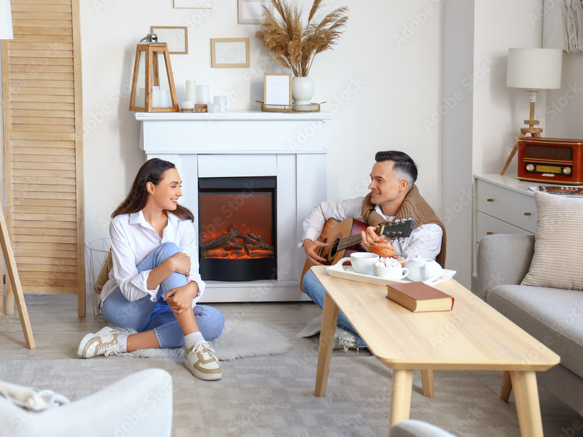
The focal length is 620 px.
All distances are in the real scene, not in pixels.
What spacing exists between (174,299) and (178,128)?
1.20 meters

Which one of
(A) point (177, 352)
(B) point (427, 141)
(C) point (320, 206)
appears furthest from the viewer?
(B) point (427, 141)

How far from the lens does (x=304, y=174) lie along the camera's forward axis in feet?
11.7

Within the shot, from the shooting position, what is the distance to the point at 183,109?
138 inches

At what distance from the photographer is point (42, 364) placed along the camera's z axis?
2.64 meters

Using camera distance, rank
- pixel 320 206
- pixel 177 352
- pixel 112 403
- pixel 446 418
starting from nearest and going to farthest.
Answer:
pixel 112 403, pixel 446 418, pixel 177 352, pixel 320 206

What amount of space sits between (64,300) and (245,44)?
188 centimetres

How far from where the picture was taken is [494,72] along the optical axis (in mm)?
3546

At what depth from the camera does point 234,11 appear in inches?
147

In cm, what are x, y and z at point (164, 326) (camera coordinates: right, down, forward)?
(-58, 49, 281)

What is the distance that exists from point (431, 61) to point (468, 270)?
1.32 metres

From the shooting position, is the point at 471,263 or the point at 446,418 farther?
the point at 471,263

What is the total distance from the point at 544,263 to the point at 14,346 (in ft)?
7.74

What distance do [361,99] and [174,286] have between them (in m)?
1.86

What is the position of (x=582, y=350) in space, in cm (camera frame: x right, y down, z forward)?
(86, 39, 185)

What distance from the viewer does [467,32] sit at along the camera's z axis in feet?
11.7

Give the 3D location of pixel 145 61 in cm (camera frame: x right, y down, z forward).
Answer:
(-83, -89, 350)

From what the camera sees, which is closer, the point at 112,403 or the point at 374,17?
the point at 112,403

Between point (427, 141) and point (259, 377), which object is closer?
point (259, 377)

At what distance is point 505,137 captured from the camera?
11.9ft

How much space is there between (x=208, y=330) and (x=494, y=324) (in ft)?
4.91

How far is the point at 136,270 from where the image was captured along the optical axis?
2760 mm

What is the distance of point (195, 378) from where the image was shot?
2.54 metres
